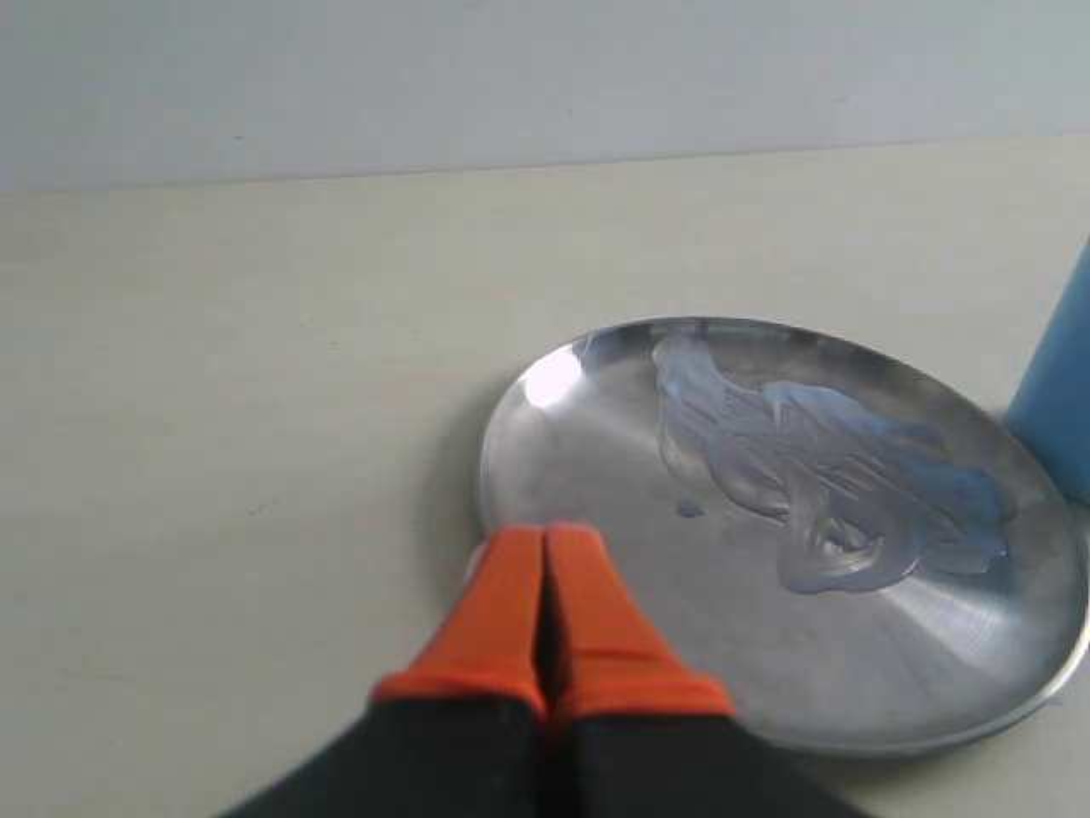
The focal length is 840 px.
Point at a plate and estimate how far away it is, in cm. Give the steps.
Position in the image: (588, 450)
Endpoints: (566, 344), (1043, 702)
Apparent span = sqrt((1043 - 566)^2 + (702 - 344)^2) = 596 px
Physical span ≈ 25.3 cm
Depth = focal length * physical span / apparent span = 840 * 25.3 / 596 = 35.7 cm
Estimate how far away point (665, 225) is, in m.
0.604
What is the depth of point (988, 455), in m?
0.401
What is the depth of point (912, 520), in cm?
36.8
